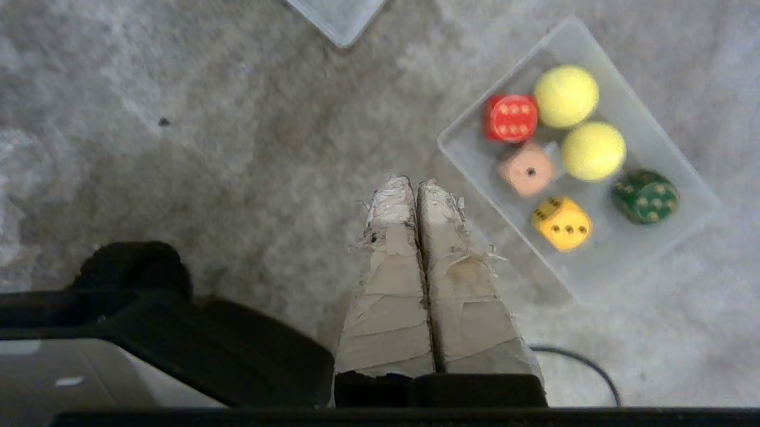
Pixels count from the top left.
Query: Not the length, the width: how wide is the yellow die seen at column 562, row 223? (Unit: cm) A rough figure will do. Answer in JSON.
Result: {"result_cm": 6}
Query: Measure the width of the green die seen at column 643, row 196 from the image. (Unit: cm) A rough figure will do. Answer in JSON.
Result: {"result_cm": 6}
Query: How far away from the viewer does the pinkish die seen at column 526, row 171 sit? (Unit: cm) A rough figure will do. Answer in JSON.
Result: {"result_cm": 41}
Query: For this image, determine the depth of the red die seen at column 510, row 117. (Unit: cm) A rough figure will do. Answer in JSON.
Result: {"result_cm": 40}
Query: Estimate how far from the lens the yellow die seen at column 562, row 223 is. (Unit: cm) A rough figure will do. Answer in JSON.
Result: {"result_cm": 43}
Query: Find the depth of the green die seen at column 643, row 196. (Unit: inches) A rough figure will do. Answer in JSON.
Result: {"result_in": 16}
